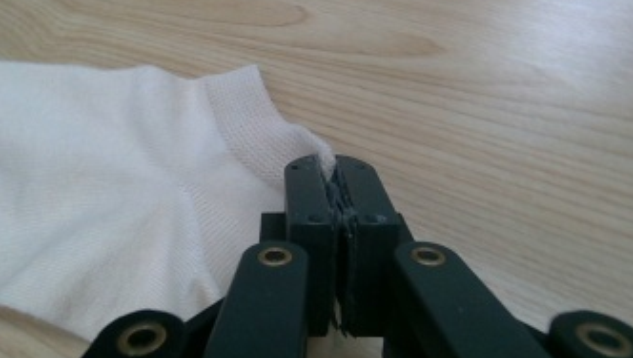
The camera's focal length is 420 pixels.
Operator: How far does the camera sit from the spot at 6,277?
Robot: approx. 4.4 in
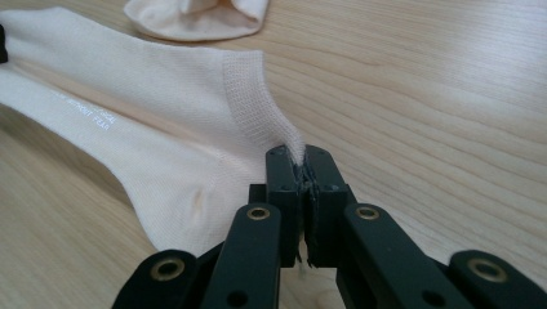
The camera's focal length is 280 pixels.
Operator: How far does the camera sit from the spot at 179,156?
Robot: approx. 4.9 in
